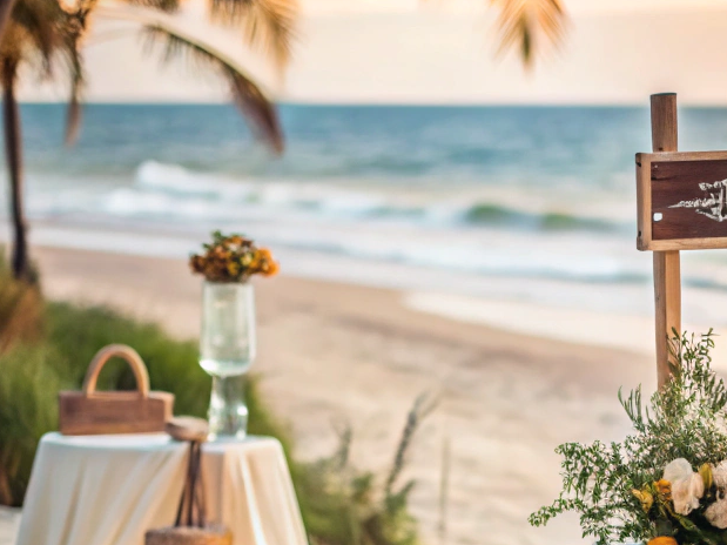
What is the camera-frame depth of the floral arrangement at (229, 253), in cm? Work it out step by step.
Opposite edges: (189, 263), (279, 266)
Physical size across the view ≈ 31.4 cm
Apparent size = √((279 - 189)² + (266 - 263)²) = 90 px
Focal length ≈ 1600 px
Depth = focal length · physical size / apparent size = 1600 · 31.4 / 90 = 558.2 cm
